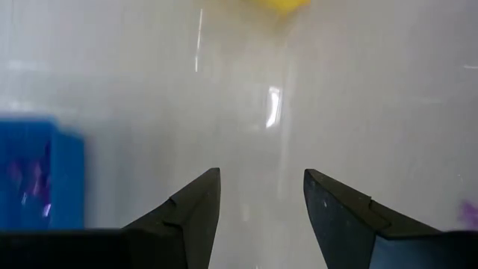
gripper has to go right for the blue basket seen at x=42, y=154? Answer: No
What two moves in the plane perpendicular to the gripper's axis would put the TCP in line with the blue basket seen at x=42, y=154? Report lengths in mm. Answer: Move the gripper 201 millimeters to the left and 38 millimeters down.
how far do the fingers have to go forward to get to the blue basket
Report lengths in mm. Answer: Still 112 millimeters.
